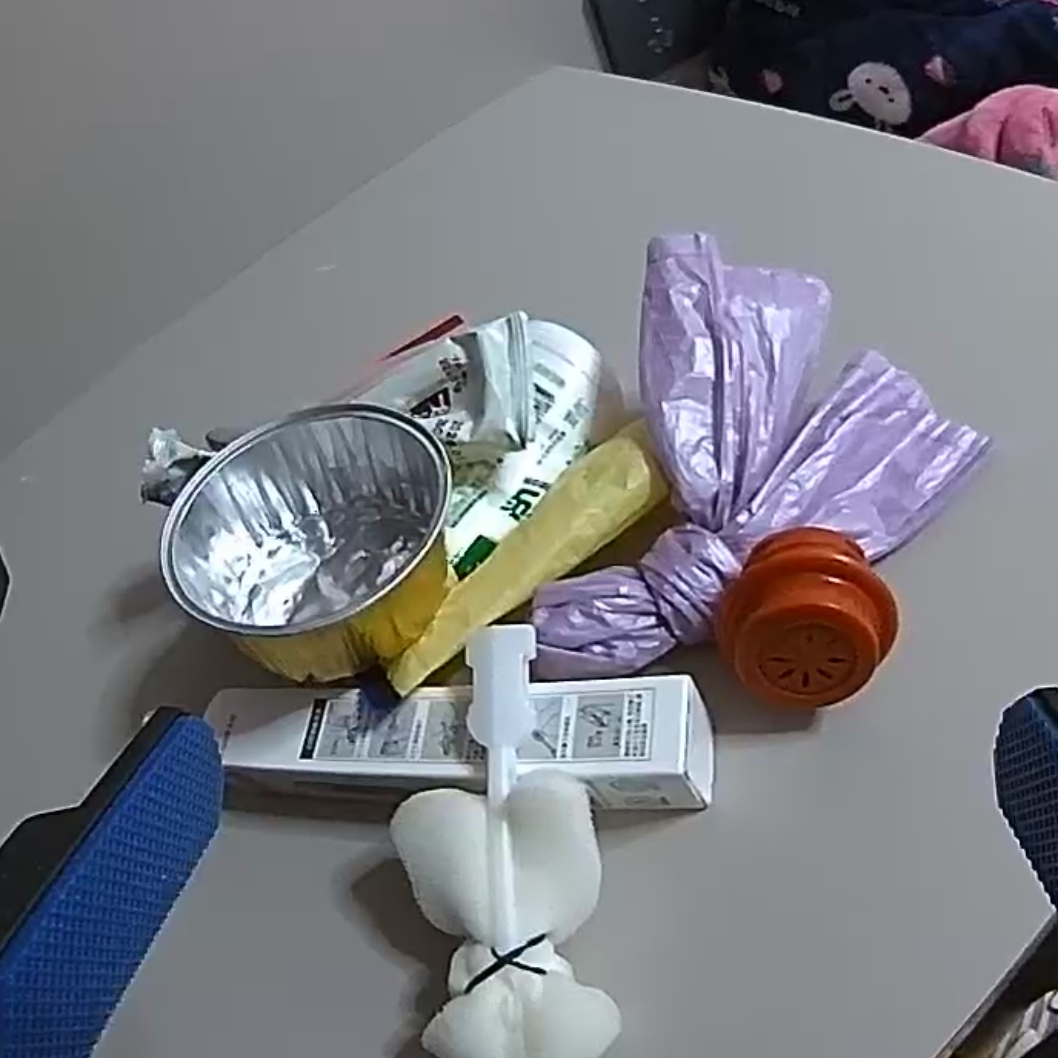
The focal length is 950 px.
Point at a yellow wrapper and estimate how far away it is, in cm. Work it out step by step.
Pixel: (618, 482)
Opposite edges: (417, 640), (651, 455)
Size in the image = sqrt((651 - 417)^2 + (640 - 455)^2) = 298 px
Physical size ≈ 8.3 cm
Distance = focal length * physical size / size in the image = 950 * 8.3 / 298 = 26.5 cm
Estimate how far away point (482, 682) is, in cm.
22.7
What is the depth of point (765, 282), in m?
0.292
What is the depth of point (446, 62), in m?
0.541
